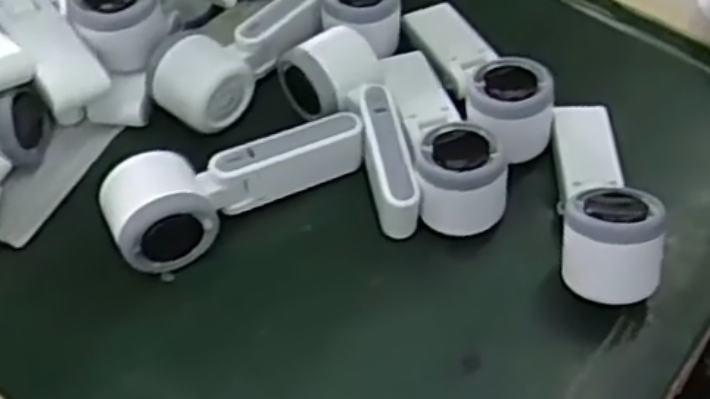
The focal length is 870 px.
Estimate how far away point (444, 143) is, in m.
0.568
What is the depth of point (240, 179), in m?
0.537
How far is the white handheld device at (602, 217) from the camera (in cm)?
56.3
